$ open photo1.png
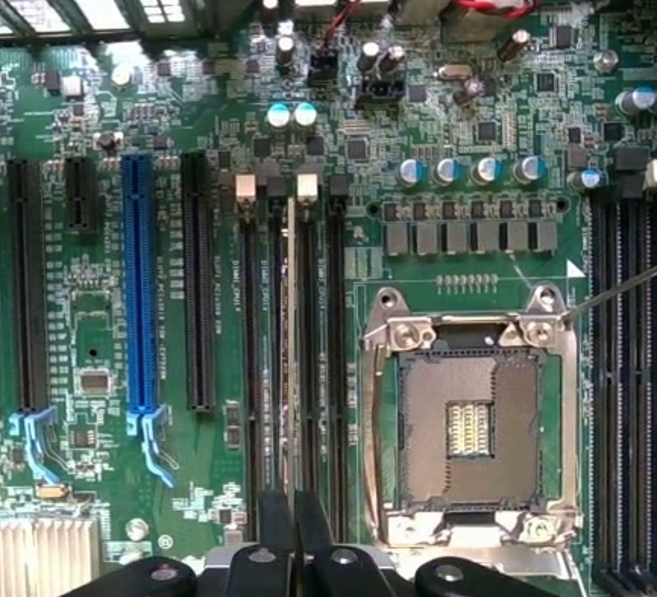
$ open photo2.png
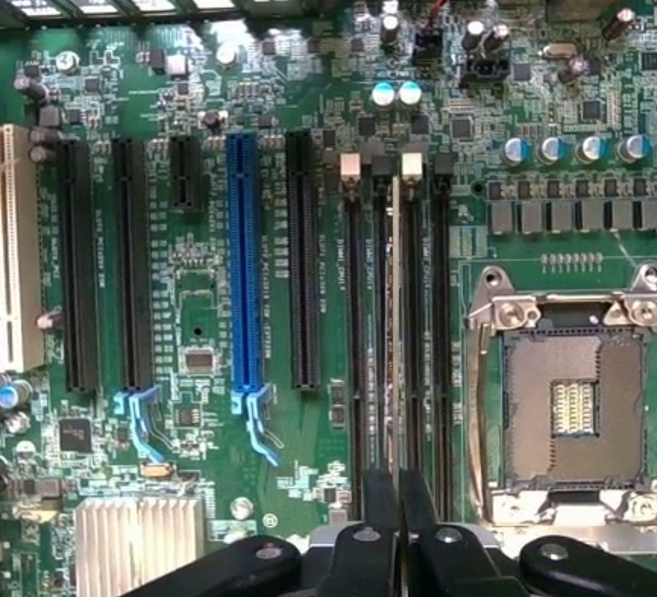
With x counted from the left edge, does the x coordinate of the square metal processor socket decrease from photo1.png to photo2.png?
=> No
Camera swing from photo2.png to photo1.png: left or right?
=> Right
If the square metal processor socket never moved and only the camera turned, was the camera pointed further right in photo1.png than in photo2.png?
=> Yes
